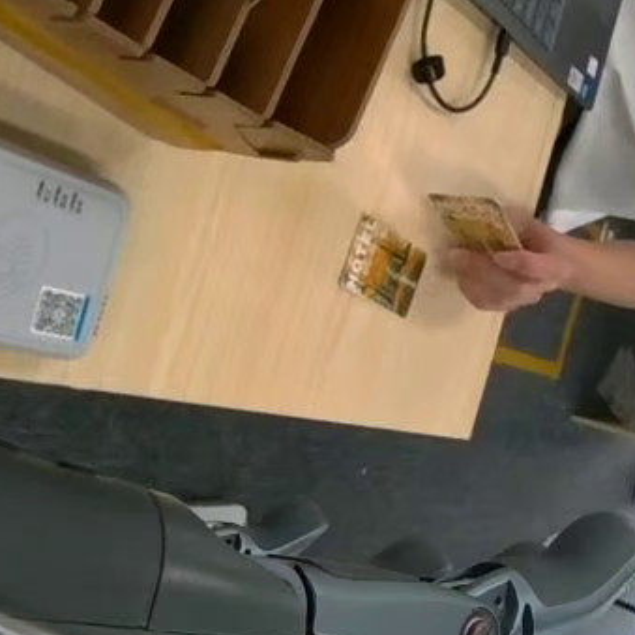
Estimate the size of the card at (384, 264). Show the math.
True size ≈ 5.3 cm
Opposite edges: (368, 298), (399, 234)
Apparent size = √((399 - 368)² + (298 - 234)²) = 71 px
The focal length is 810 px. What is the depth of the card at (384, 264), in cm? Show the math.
Depth = focal length · true size / apparent size = 810 · 5.3 / 71 = 60.5 cm
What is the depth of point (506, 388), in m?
2.364
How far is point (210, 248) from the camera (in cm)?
46.2
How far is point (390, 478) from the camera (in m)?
2.001
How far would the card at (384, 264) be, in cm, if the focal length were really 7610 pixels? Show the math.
Depth = focal length · true size / apparent size = 7610 · 5.3 / 71 = 568.1 cm
